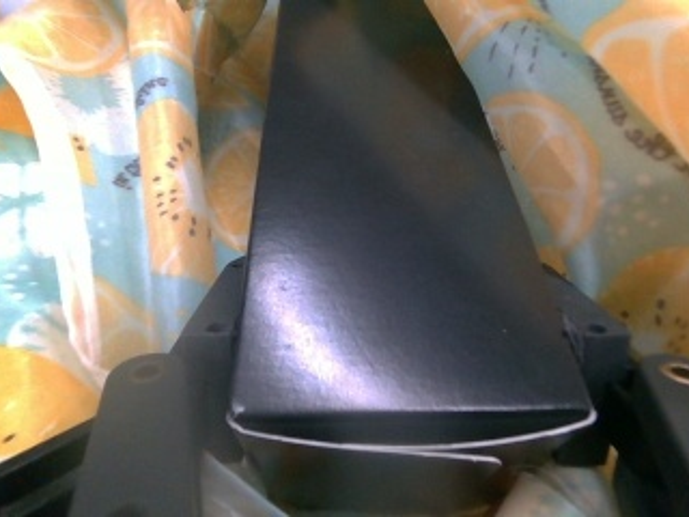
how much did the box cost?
Can't tell from the photo.
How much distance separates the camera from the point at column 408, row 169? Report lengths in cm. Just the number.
9.2
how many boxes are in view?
Just one.
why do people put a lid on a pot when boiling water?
It traps heat and steam, so the water boils faster.
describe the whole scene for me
A plain black box with pale edges sits between the dark jaws of a gripper. Behind it is a blue-green sheet of material printed with orange fruit slices, dark lettering and white flower shapes.
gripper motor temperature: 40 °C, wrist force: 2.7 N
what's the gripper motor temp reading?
40 °C
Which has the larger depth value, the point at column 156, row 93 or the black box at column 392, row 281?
point at column 156, row 93
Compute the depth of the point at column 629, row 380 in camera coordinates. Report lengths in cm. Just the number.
7.0
